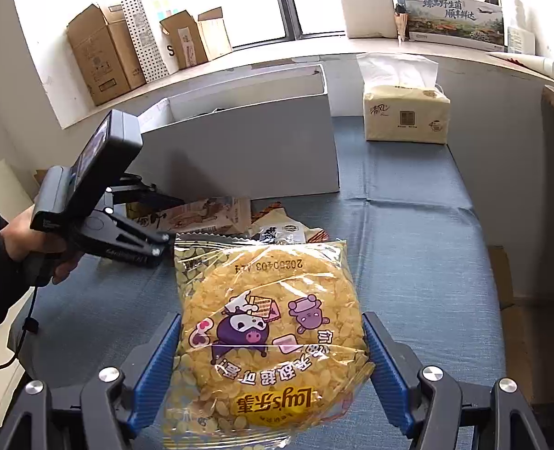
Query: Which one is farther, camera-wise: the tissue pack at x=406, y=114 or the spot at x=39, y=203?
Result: The tissue pack at x=406, y=114 is deeper.
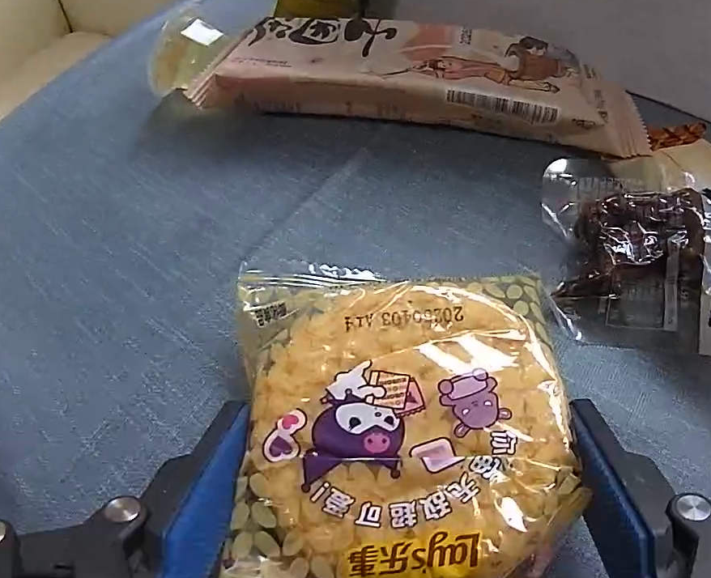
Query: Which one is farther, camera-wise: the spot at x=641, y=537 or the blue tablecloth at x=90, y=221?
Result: The blue tablecloth at x=90, y=221 is deeper.
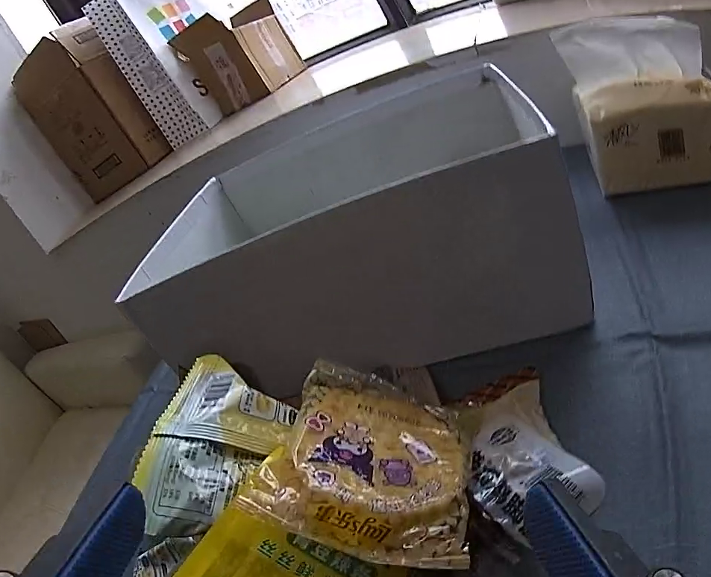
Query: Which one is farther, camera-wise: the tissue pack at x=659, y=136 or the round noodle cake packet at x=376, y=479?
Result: The tissue pack is deeper.
